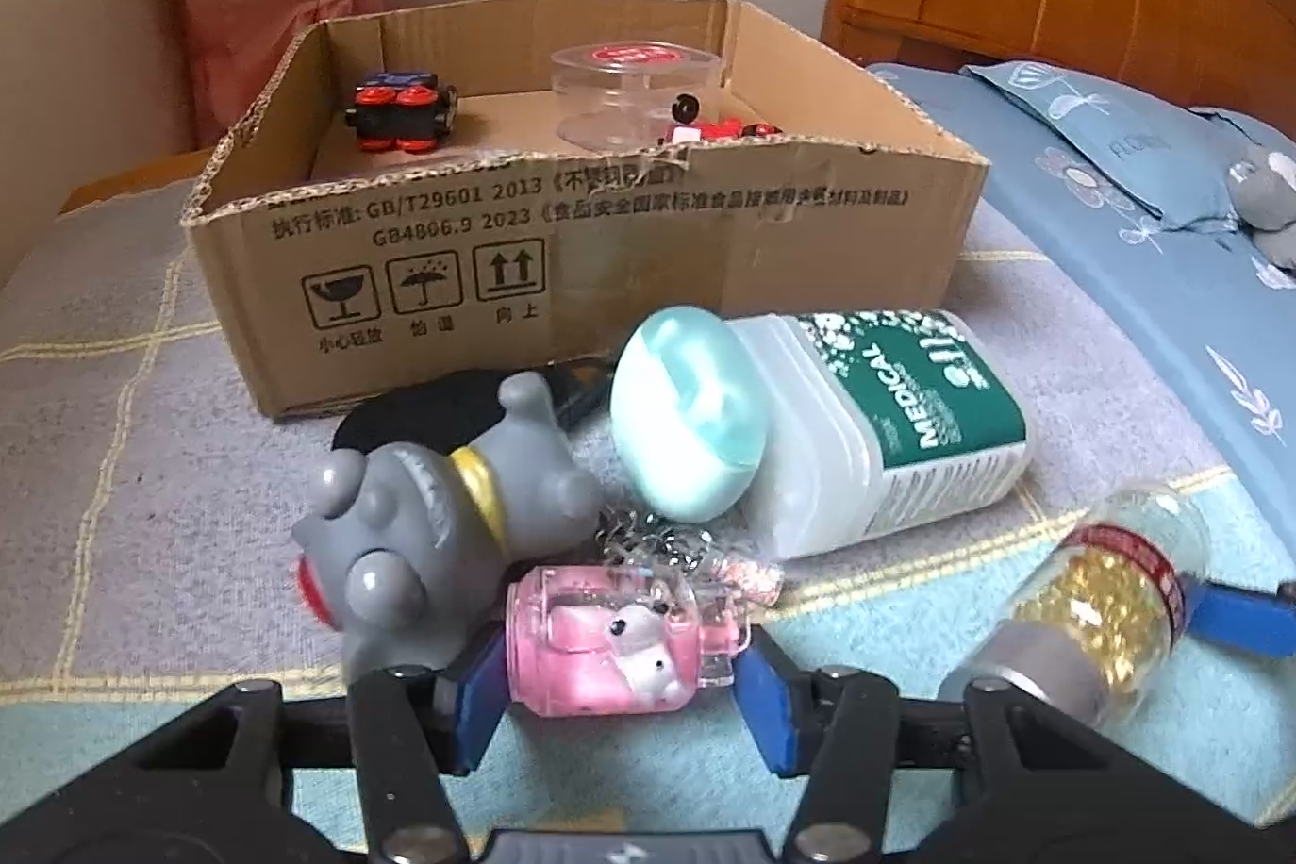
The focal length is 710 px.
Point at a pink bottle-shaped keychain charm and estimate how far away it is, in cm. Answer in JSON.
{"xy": [599, 640], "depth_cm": 12.8}
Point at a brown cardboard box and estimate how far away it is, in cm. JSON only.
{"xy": [353, 279], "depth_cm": 17.8}
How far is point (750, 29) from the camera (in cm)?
34.9
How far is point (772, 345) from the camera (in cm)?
18.0
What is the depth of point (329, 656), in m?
0.161
